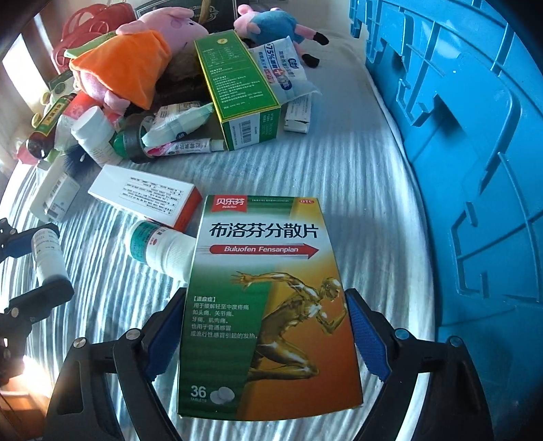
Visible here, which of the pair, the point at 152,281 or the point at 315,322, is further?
the point at 152,281

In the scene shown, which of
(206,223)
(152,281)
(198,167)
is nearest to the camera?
(206,223)

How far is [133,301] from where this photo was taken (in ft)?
0.47

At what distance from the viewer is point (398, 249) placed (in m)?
0.16

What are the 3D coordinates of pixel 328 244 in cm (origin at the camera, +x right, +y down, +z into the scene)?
(3.4, 1.4, 12.3)

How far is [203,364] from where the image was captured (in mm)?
72

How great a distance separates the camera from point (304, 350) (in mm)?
81

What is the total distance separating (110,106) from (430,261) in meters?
0.37

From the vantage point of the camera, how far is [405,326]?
0.13m

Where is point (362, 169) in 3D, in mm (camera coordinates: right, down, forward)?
(91, -51, 192)

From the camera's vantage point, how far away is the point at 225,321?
8.9cm

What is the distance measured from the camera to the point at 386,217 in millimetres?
171

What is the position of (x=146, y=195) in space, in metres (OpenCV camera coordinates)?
(-0.108, -0.023, 0.158)

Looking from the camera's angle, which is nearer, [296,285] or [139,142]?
[296,285]

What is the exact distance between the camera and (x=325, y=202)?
0.583 feet

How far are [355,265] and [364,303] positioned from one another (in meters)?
0.07

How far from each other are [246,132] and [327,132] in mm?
92

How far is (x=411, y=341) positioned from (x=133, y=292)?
0.20 metres

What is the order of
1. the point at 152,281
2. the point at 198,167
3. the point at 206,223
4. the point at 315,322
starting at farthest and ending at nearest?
1. the point at 198,167
2. the point at 152,281
3. the point at 206,223
4. the point at 315,322

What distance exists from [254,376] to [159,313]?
5.2cm

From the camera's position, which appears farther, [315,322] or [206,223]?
[206,223]

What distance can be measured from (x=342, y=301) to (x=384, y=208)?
11.5 cm

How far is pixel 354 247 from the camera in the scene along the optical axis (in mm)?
161
